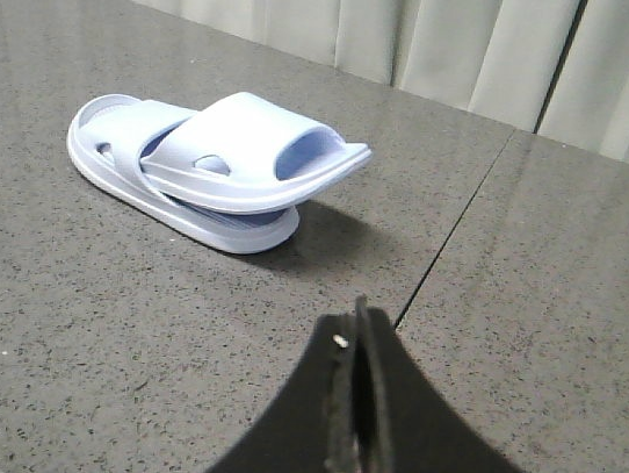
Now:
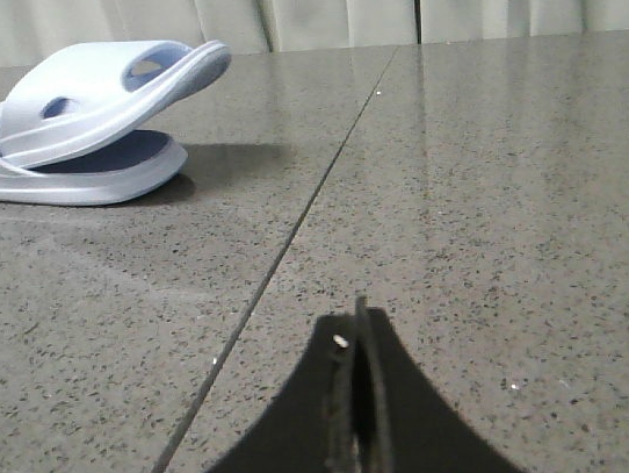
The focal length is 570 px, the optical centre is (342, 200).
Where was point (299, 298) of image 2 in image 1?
hidden
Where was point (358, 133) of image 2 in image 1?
[453, 244]
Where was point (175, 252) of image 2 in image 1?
[270, 340]
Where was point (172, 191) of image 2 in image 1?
[277, 255]
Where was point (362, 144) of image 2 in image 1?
[455, 263]
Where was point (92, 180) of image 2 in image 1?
[214, 227]
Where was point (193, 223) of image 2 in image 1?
[289, 308]
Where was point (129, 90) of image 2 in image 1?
[278, 177]
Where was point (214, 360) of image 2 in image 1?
out of view
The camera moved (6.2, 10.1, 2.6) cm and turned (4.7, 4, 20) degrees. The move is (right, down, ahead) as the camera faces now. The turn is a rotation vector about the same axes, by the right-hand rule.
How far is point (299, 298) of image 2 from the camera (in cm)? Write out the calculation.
Match in image 1: hidden, so can't triangulate
Estimated depth ≈ 27.0 cm
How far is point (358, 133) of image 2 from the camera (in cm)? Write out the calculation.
Match in image 1: (453, 244)
Lens distortion: small
With the camera's turn undone = (453, 244) rotated by (-4.7, -4, -20) degrees = (430, 256)
Parallax in y = 256 - 133 = 123 px
Pixels from centre = 256 - 200 = 56 px
Depth = (focal length · move down - pixels from centre · move ahead) / parallax = (570 · 10.1 - 56 · 2.6) / 123 = (5757 - 145.6) / 123 = 5611.4 / 123 = 45.6 cm
